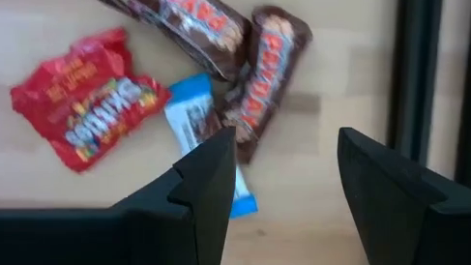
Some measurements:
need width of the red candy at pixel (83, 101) Around 0.072 metres.
